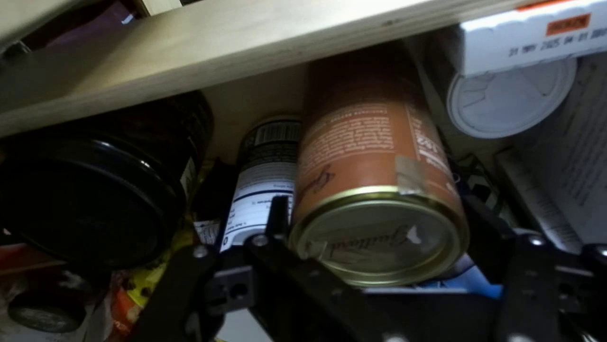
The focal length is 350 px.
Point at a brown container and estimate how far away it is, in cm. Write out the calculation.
Position in the image: (380, 227)
Opposite edges: (295, 190), (443, 151)
Apparent span = √((443 − 295)² + (190 − 151)²) = 153 px
Real span ≈ 6.6 cm
Depth = focal length × real span / apparent span = 350 × 6.6 / 153 = 15.1 cm
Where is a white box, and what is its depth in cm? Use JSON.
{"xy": [548, 31], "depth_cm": 13.1}
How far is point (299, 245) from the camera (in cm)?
14.8
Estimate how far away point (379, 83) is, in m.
0.168
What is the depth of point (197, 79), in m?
0.152
